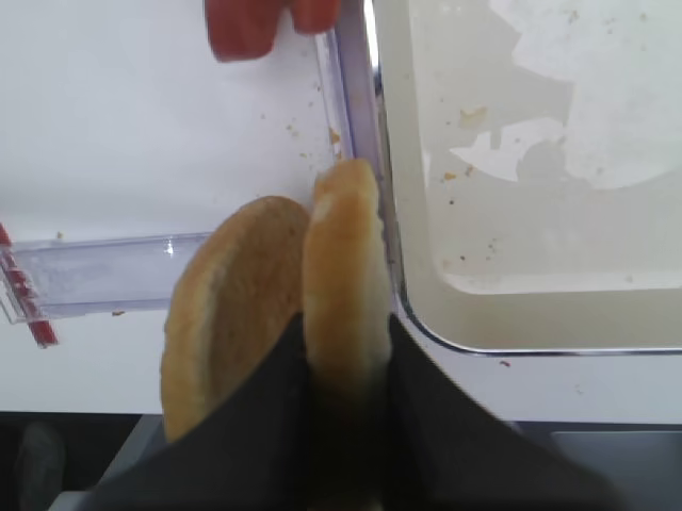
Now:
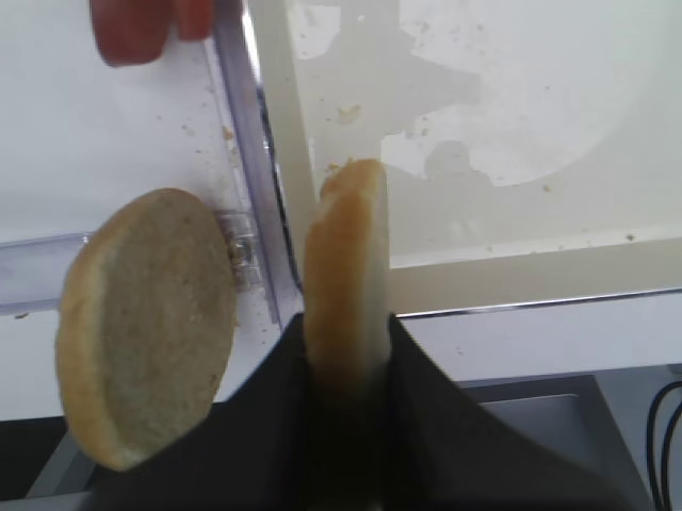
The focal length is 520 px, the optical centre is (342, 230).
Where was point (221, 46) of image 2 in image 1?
[338, 40]
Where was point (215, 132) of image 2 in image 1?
[321, 134]
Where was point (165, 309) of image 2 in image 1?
[269, 329]
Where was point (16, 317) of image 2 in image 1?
[113, 314]
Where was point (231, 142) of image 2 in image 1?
[338, 145]
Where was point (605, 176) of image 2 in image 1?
out of view
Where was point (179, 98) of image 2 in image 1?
[286, 97]
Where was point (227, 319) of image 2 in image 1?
hidden
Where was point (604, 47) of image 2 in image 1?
out of view
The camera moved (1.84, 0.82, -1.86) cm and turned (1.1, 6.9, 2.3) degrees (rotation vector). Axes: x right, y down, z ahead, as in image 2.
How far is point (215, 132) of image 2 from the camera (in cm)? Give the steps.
Match in image 1: (321, 134)
Lens distortion: small
With the camera's turn undone = (321, 134) rotated by (-1.1, -6.9, -2.3) degrees = (254, 145)
Disparity in x = 254 - 215 = 39 px
Pixels from centre = 254 - 342 = -88 px
Depth = (focal length * move right - pixels from centre * move ahead) / disparity = (520 * 1.84 - (-88) * (-1.86)) / 39 = (956.8 - 163.68) / 39 = 793.12 / 39 = 20.3 cm
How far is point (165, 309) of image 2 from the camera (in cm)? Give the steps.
Match in image 1: (269, 329)
Lens distortion: small
With the camera's turn undone = (269, 329) rotated by (-1.1, -6.9, -2.3) degrees = (208, 346)
Disparity in x = 208 - 165 = 43 px
Pixels from centre = 208 - 342 = -134 px
Depth = (focal length * move right - pixels from centre * move ahead) / disparity = (520 * 1.84 - (-134) * (-1.86)) / 43 = (956.8 - 249.24) / 43 = 707.56 / 43 = 16.5 cm
